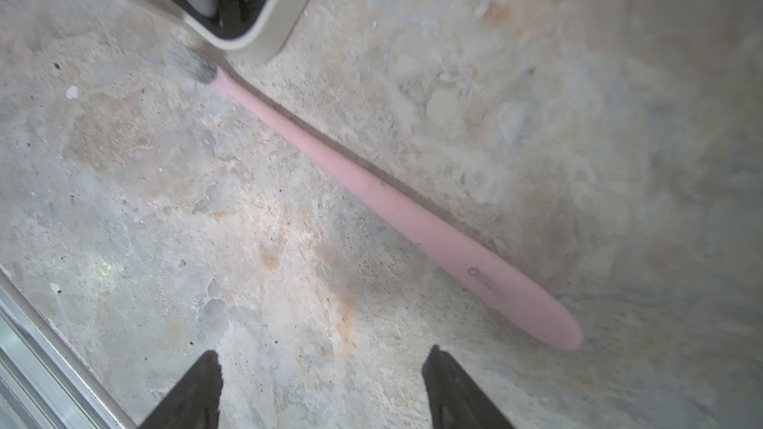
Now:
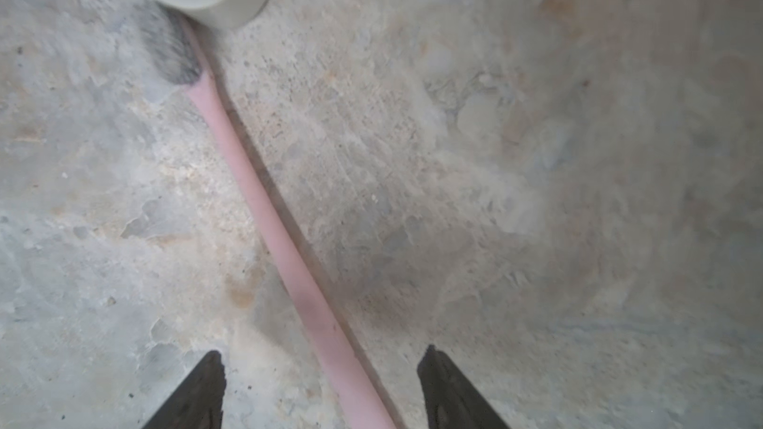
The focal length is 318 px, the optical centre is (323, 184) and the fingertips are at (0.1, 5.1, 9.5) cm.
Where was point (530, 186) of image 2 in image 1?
[496, 160]
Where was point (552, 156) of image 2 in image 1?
[512, 133]
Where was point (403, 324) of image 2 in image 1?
[398, 287]
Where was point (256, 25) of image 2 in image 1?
[279, 58]
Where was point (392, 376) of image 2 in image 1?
[393, 339]
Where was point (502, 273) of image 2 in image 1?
[482, 241]
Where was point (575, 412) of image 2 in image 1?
[581, 393]
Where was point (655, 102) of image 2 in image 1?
[600, 80]
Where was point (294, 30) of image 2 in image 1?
[303, 59]
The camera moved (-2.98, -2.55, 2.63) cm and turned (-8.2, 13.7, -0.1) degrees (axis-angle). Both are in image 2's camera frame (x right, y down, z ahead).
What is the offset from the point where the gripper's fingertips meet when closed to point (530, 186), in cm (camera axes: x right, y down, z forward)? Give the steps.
Same point in image 1: (496, 160)
Lens distortion: small
Corrected for the turn = (496, 160) rotated by (8.2, -13.7, 0.1) degrees = (410, 118)
Parallax in x = 410 − 530 = -120 px
Pixels from centre = 410 − 323 = 87 px
Depth = (focal length × move right − pixels from centre × move ahead) / parallax = (318 × (-2.98) − 87 × 2.63) / (-120) = (-947.64 − 228.81) / (-120) = -1176.45 / (-120) = 9.8 cm
Right of the camera = (x − centre x) × depth / focal length = (530 − 323) × 9.8 / 318 = 6.4 cm
Down from the camera = (y − centre y) × depth / focal length = (186 − 184) × 9.8 / 318 = 0.1 cm
From the fingertips = (right, down, depth) − fingertips = (6.4, 0.1, 9.8) − (0.1, 5.1, 9.5) = (6.3, -5.0, 0.3) cm
Between the fingers? no
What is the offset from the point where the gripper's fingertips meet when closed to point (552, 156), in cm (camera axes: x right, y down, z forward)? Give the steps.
Same point in image 1: (512, 133)
Lens distortion: small
Corrected for the turn = (512, 133) rotated by (8.2, -13.7, 0.1) degrees = (425, 93)
Parallax in x = 425 − 552 = -127 px
Pixels from centre = 425 − 323 = 102 px
Depth = (focal length × move right − pixels from centre × move ahead) / parallax = (318 × (-2.98) − 102 × 2.63) / (-127) = (-947.64 − 268.26) / (-127) = -1215.9 / (-127) = 9.6 cm
Right of the camera = (x − centre x) × depth / focal length = (552 − 323) × 9.6 / 318 = 6.9 cm
Down from the camera = (y − centre y) × depth / focal length = (156 − 184) × 9.6 / 318 = -0.8 cm
From the fingertips = (right, down, depth) − fingertips = (6.9, -0.8, 9.6) − (0.1, 5.1, 9.5) = (6.8, -5.9, 0.1) cm
Between the fingers? no
